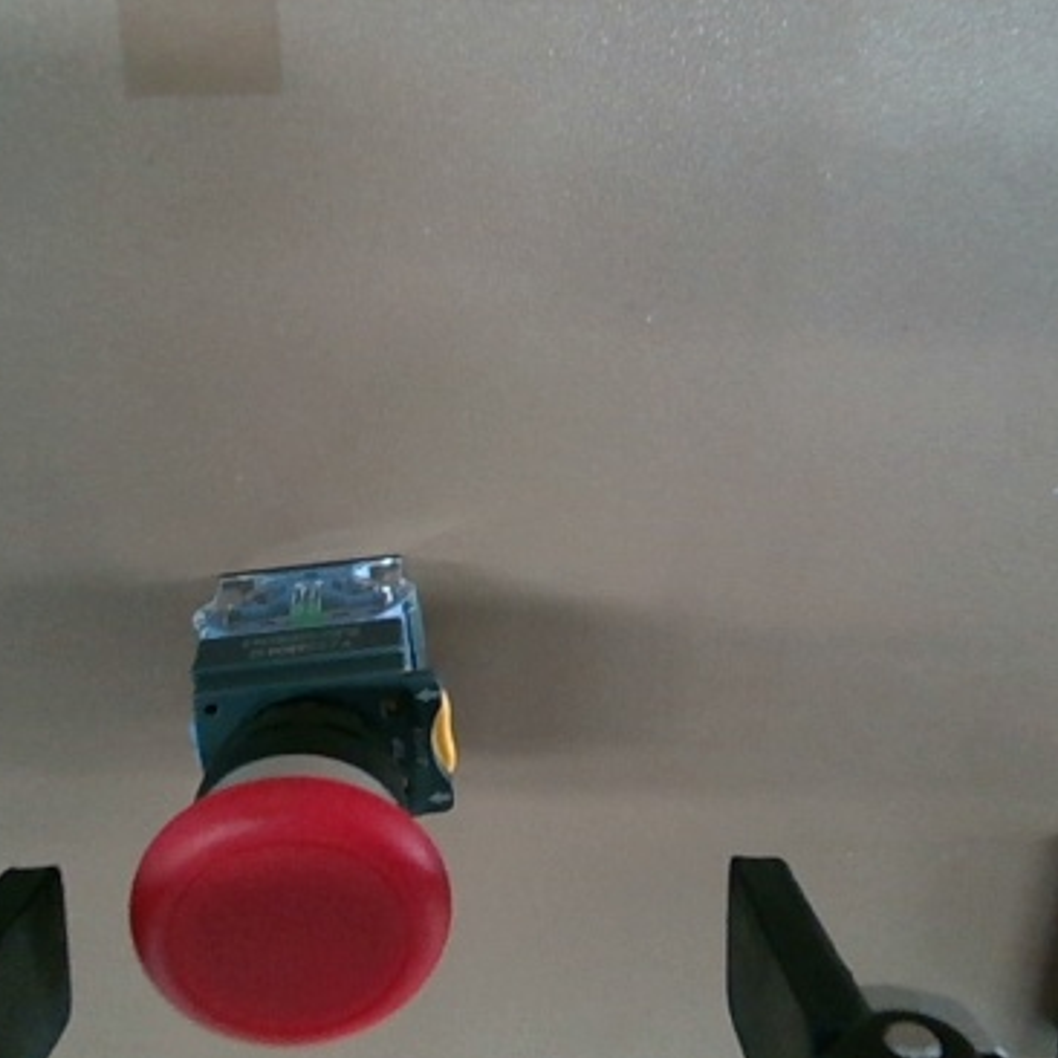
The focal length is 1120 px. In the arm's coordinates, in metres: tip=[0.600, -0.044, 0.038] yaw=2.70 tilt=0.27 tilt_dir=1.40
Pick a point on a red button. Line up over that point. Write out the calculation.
Red button: at (296, 894)
Going straight down, the gripper lands at: (404, 889)
Offset right in the picture ~ -0.012 m
Offset up in the picture ~ 0.025 m
Picture right, in the arm's axes = (cos(yaw), sin(yaw)) = (cos(2.70), sin(2.70)) = (-0.904, 0.427)
Picture up, in the arm's axes = (-sin(yaw), cos(yaw)) = (-0.427, -0.904)
Move = offset right * picture right + offset up * picture up = -0.012 * (-0.904, 0.427) + 0.025 * (-0.427, -0.904) = (0.000, -0.028) m
Goal = tip + move = (0.600, -0.044) + (0.000, -0.028) = (0.600, -0.072) m
Distance to move = sqrt(0.000**2 + (-0.028)**2) = 0.028 m
Lined up to begin with (within 0.02 m)? 0.028 >= 0.02, so no
